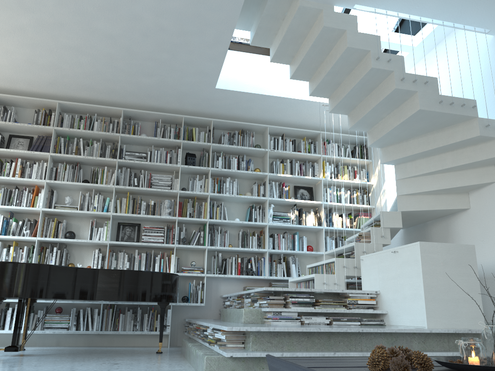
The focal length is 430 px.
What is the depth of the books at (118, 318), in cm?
541.6
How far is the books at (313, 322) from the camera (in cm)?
374.5
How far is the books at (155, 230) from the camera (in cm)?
580.4
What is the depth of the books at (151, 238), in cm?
577.3
